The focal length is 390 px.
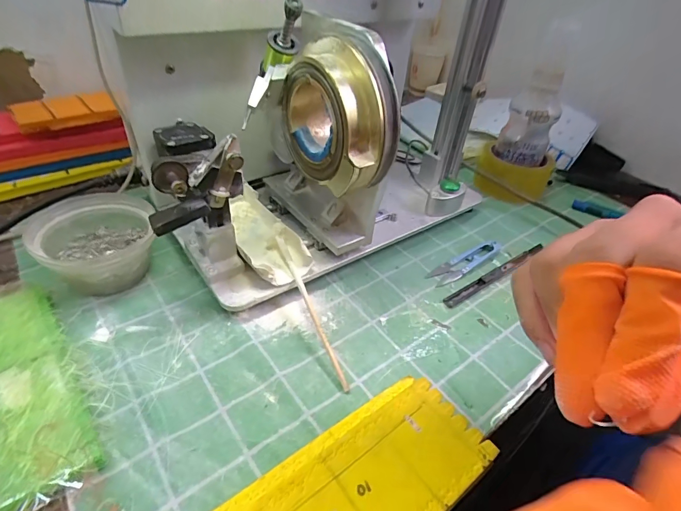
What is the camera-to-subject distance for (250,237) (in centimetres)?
39.0

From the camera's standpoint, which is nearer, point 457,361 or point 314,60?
point 314,60

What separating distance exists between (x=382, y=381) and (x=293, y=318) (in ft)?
0.31

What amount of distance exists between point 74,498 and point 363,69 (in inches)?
12.81

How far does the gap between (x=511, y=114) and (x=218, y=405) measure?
475 mm

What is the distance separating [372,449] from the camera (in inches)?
9.55

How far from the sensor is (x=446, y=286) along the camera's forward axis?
0.40 m

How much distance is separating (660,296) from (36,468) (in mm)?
320

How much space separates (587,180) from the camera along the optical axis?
60.1cm

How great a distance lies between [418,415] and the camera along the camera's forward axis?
26.3 cm

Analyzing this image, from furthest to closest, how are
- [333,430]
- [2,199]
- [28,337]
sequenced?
1. [2,199]
2. [28,337]
3. [333,430]

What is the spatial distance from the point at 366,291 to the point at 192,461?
7.90 inches

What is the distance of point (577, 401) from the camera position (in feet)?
0.45

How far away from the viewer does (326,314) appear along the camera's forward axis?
0.36 metres

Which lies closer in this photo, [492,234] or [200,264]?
[200,264]

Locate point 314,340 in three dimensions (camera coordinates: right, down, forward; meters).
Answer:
(-0.022, 0.072, 0.334)

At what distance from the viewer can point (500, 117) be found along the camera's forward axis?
65.4 centimetres

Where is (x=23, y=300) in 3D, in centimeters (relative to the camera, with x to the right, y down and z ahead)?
(-25.8, 3.6, 31.9)

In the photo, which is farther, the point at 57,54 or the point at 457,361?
the point at 57,54

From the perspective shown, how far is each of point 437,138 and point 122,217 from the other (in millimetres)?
367

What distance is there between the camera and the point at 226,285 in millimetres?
341

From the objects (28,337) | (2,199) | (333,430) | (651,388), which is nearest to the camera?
(651,388)

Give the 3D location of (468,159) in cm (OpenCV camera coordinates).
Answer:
(19.7, -14.9, 60.7)
